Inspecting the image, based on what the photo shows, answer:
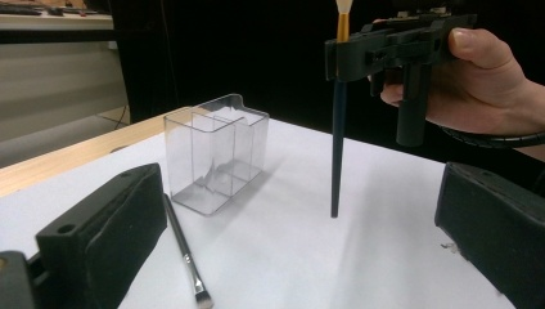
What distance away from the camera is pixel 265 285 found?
0.236 meters

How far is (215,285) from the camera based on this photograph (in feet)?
0.758

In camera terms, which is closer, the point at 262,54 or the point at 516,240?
the point at 516,240

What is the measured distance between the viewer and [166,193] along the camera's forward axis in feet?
1.085

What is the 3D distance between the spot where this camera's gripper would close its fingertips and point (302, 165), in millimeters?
315

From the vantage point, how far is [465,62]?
0.223 metres

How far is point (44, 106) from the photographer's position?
128.6 cm

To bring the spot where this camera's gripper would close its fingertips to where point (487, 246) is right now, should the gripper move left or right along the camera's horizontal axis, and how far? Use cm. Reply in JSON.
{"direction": "right", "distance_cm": 4.5}

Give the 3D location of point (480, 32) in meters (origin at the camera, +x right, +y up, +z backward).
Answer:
(0.143, 0.084, -0.191)

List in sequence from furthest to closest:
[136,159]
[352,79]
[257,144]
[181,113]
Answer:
[136,159], [257,144], [181,113], [352,79]

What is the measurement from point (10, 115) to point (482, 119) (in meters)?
1.621

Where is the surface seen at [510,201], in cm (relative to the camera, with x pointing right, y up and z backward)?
(5.5, -1.1, -6.4)

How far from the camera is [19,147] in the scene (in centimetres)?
126.0

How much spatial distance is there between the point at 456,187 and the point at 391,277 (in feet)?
0.708

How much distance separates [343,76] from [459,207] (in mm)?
109

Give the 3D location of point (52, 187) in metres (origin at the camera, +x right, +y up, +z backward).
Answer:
(-0.253, -0.037, -0.317)

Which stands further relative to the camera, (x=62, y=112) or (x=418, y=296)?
(x=62, y=112)

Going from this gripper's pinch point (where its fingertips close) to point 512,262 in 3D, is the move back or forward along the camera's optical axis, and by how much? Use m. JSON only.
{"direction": "back", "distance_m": 0.050}

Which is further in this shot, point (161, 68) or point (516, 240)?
point (161, 68)

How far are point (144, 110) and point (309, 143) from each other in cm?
110.6

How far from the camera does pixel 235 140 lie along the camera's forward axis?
0.992 ft

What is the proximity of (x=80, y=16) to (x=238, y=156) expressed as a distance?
62.72 inches

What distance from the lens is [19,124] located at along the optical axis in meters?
1.229

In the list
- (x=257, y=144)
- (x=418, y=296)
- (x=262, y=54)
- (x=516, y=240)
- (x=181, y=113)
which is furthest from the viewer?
(x=262, y=54)

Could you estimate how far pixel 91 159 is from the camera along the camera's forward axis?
409 mm

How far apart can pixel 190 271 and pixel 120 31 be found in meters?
1.175

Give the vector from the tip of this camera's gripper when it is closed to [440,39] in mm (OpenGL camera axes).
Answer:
(102, 84, -71)
